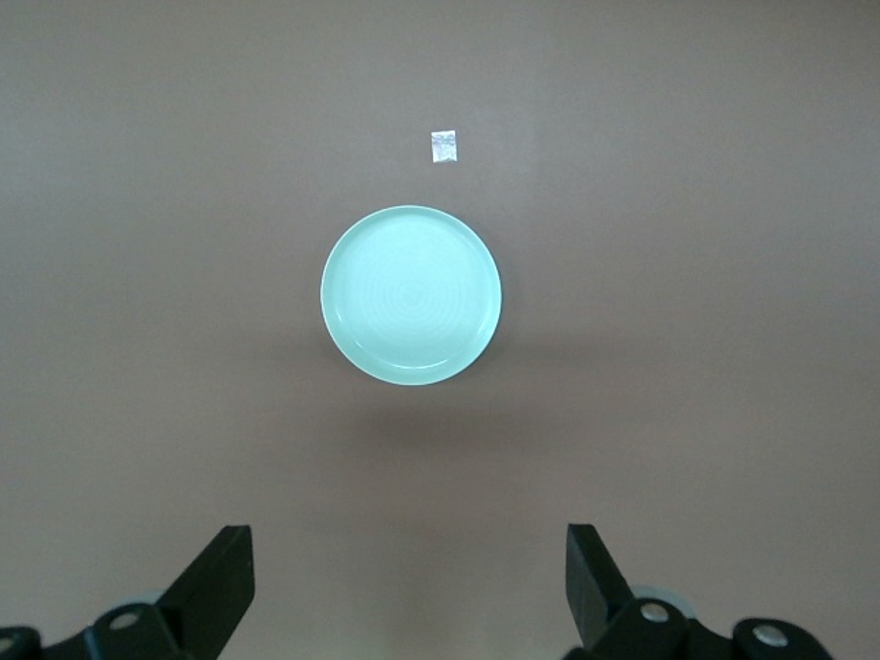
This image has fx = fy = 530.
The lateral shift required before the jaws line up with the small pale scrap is 0.4 in right.
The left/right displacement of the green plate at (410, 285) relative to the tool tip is 1.0 in left.
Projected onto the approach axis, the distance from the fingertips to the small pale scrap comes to 15.1 in.
